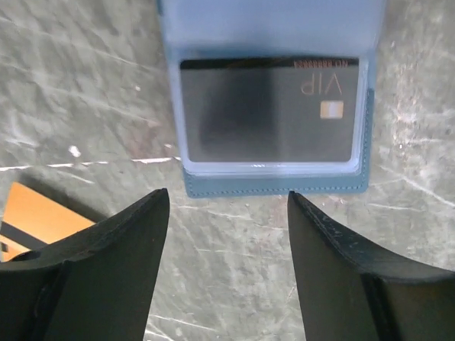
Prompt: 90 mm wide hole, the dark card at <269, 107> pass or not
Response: yes

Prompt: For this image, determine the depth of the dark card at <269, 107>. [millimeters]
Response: 163 mm

